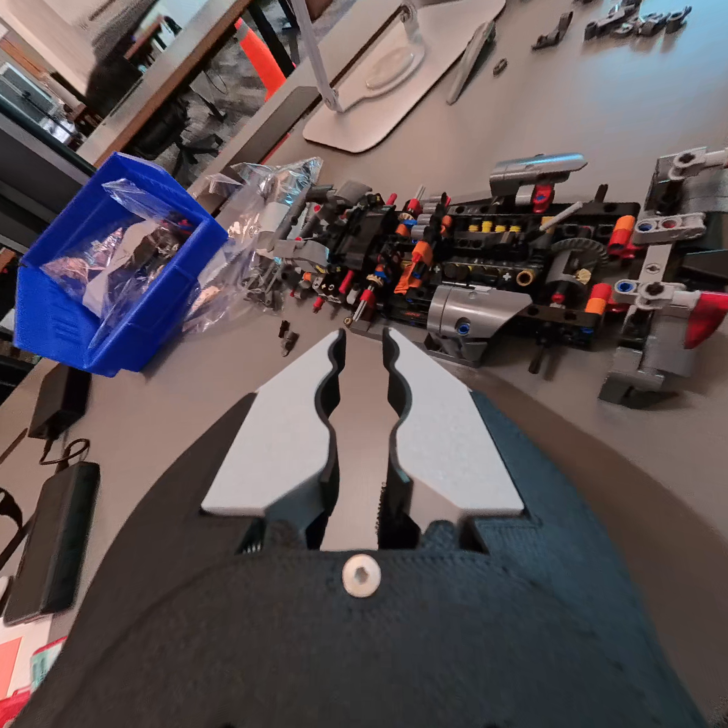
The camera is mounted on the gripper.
What's the depth of point (315, 2) in this frame (inches)? Digits only.
120.2
Say the depth of point (124, 47). (Unit: inches) Digits only.
9.0
Determine the distance from point (315, 2) to point (522, 325). (Unit: inches) Digits only.
182.7
How much distance lies between point (405, 226) and point (170, 19), point to point (inches)? Digits only.
162.0
Check if point (331, 50) is closer to camera than point (170, 19). Answer yes or no.
yes
What's the camera depth reading for point (522, 325) (inches)? Digits only.
6.5
